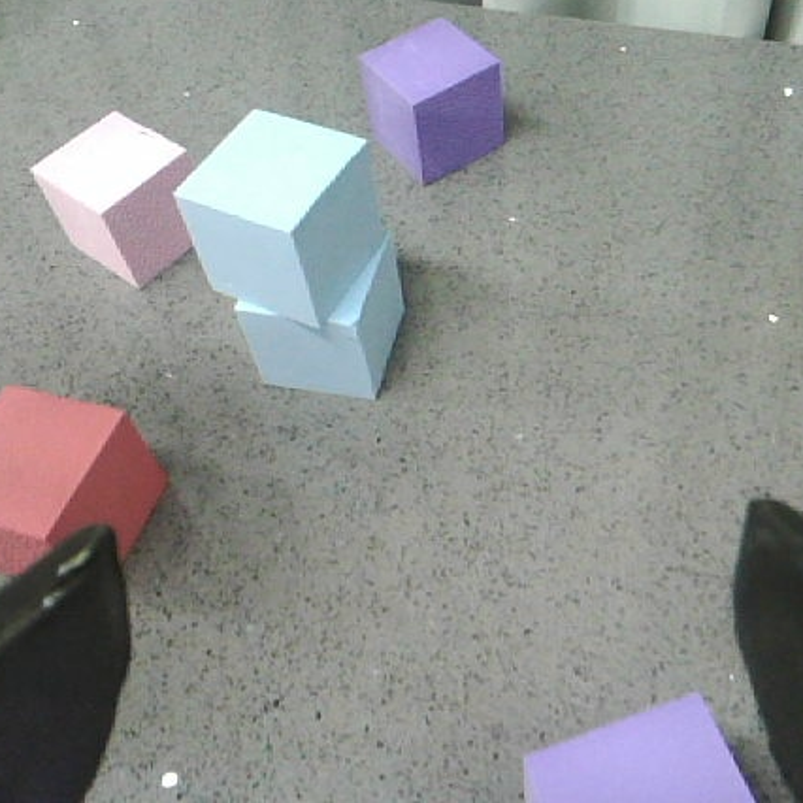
the way the pink cube at <108, 181> has to move sideways to be horizontally centred in the shot: right.
To reach the purple cube at <434, 81>, the pink cube at <108, 181> would have to move horizontally in the image, toward the right.
Which way the purple cube at <434, 81> moves to reach the red textured cube at <48, 464>, left or right in the image: left.
Considering only the image's vertical axis, the way the purple cube at <434, 81> lies from the red textured cube at <48, 464> is up.
For the pink cube at <108, 181> versus the red textured cube at <48, 464> in the camera frame, the vertical direction is up.
